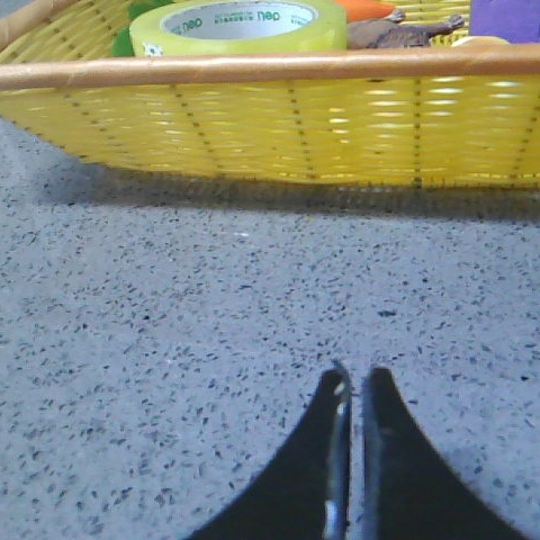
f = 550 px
**Question:** To center the gripper's aim on the purple block, which vertical direction in the camera picture?
**Answer:** up

**Question:** What is the current distance between the fingertips and the yellow basket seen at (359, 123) in cm? Leave out the unit.
**Answer:** 12.6

**Question:** How far to the side of the end effector does the tape lie in cm? Leave out the unit. Positive means right.
**Answer:** -6.4

**Question:** How far does the arm still need to advance before the fingertips are even with the purple block in cm? Leave out the unit.
**Answer:** 23.4

**Question:** how far left-right is the purple block relative to the hand
(in cm) Leave out the unit. Positive means right.
**Answer:** +10.1

**Question:** What is the projected distance from the fingertips to the tape along the approach direction in cm? Leave out the unit.
**Answer:** 25.7

